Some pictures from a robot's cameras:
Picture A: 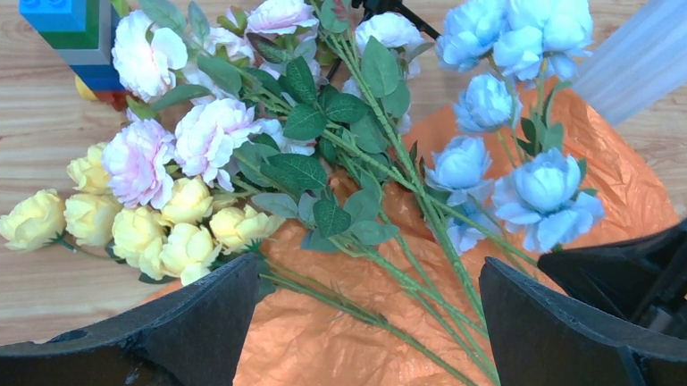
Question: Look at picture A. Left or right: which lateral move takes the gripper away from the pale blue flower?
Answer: left

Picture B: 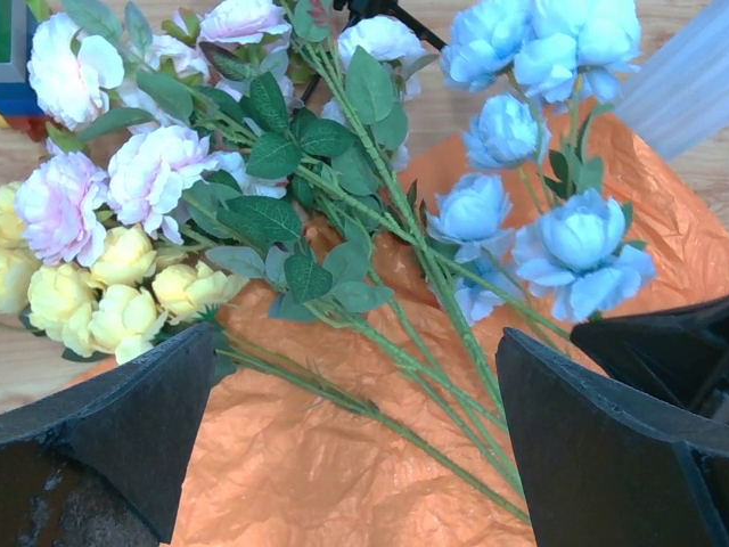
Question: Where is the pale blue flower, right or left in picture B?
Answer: right

